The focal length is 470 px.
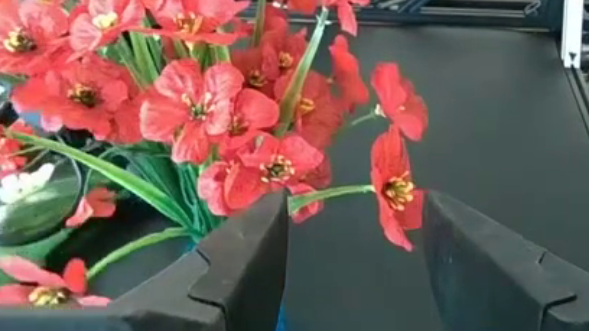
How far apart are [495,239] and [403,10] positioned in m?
0.729

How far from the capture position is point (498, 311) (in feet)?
0.233

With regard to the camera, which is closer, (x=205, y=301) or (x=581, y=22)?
(x=205, y=301)

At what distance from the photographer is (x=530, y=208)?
0.467 meters

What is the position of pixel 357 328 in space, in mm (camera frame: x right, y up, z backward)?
(52, -135, -395)

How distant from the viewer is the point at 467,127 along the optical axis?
22.14 inches

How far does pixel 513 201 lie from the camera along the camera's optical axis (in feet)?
1.559

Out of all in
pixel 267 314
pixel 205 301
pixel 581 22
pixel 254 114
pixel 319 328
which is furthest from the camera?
pixel 581 22

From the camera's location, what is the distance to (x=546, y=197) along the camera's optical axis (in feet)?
1.562

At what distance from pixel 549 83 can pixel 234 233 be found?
65.5 centimetres

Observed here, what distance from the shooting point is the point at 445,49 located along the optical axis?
0.694 m

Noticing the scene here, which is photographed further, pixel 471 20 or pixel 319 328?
pixel 471 20

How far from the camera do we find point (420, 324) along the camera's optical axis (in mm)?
392

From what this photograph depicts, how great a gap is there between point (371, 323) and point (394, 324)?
0.019 metres

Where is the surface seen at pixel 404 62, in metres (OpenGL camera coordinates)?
(0.163, 0.151, -0.676)

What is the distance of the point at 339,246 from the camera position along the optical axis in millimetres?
455

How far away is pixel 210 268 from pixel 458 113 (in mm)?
566
